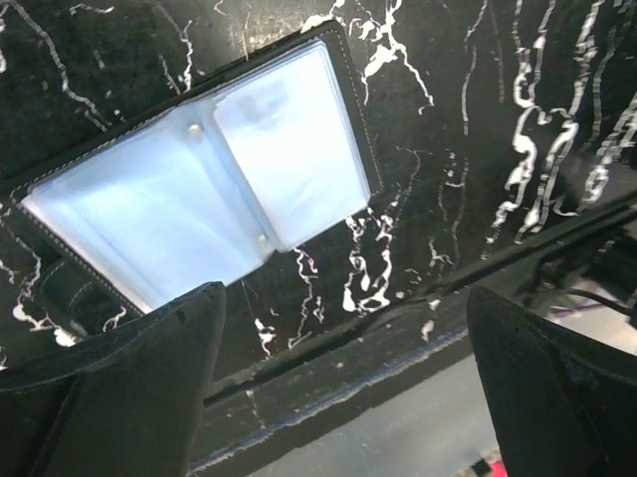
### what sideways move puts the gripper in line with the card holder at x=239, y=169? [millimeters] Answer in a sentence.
The arm's lateral step to align the jaws with the card holder at x=239, y=169 is 50 mm left.

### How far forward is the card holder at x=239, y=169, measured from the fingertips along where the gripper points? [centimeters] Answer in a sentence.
The along-axis distance from the fingertips to the card holder at x=239, y=169 works out to 7.3 cm.

